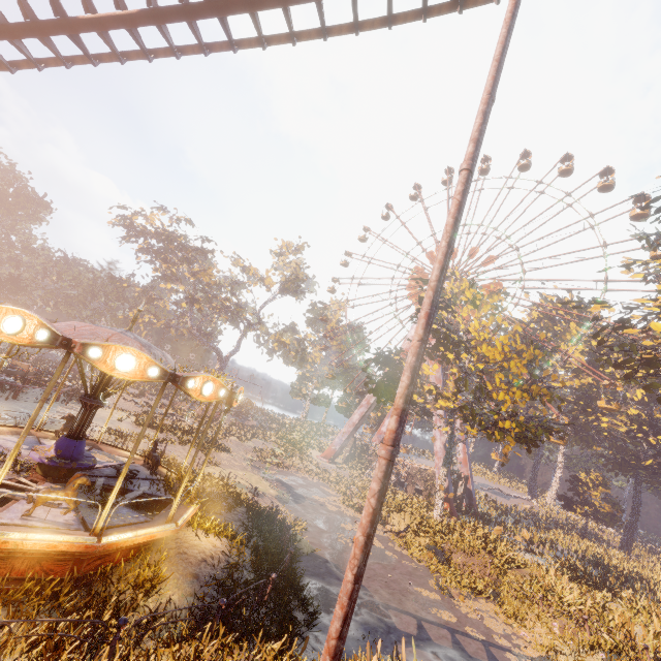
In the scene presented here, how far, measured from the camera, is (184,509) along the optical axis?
31.6ft

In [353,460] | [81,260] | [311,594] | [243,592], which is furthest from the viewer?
[81,260]

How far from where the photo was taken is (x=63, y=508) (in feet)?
25.1

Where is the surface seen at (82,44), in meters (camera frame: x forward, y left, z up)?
(9.84, 7.40, 8.51)

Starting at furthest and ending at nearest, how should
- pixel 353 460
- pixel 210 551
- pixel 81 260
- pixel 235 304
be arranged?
pixel 81 260, pixel 235 304, pixel 353 460, pixel 210 551

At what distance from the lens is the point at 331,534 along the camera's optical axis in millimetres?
17344

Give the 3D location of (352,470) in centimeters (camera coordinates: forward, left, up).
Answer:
(3659, -246, -1550)

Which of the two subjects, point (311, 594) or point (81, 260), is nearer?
point (311, 594)

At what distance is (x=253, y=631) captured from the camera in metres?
7.37

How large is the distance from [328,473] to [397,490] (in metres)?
7.90

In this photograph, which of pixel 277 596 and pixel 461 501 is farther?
pixel 461 501

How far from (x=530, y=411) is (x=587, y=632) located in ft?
194

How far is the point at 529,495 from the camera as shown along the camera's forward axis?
58.9 m

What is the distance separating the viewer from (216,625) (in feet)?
22.0

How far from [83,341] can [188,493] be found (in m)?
6.19

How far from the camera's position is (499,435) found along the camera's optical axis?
21.3m

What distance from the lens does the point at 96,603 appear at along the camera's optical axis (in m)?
6.10

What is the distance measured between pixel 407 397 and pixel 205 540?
8538 millimetres

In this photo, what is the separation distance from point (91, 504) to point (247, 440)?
25.6 meters

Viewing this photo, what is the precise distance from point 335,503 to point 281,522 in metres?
11.2

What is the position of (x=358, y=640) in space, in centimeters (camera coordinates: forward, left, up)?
(953, -82, -895)

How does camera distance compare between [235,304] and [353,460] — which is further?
[235,304]

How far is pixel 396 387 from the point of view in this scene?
2406 centimetres
